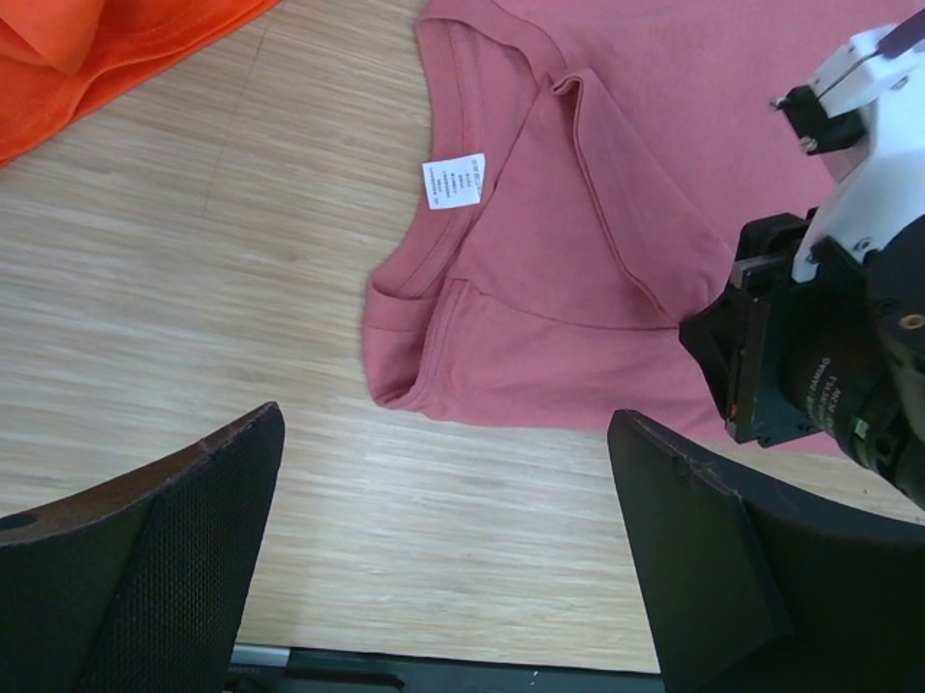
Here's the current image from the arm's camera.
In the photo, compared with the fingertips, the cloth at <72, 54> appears higher.
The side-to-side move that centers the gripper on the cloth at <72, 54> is 16.2 cm to the left.
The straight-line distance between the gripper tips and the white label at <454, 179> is 19.7 cm.
